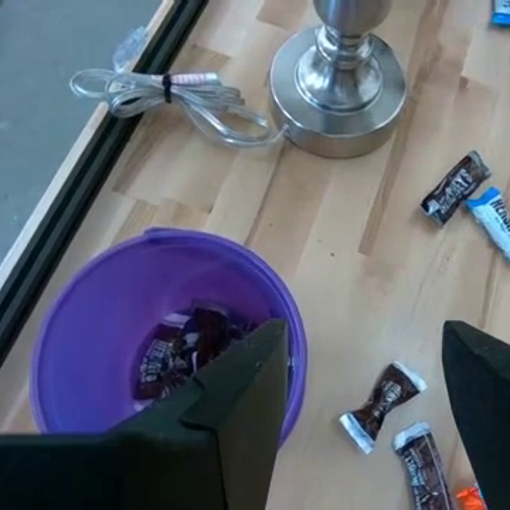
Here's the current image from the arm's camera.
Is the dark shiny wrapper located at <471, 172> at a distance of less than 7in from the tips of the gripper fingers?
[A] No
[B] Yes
A
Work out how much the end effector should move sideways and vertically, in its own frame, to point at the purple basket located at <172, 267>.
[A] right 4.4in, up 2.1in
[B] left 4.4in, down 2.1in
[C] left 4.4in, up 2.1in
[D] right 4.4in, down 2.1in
B
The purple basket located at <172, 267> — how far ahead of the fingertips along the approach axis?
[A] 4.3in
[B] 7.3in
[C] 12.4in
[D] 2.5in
B
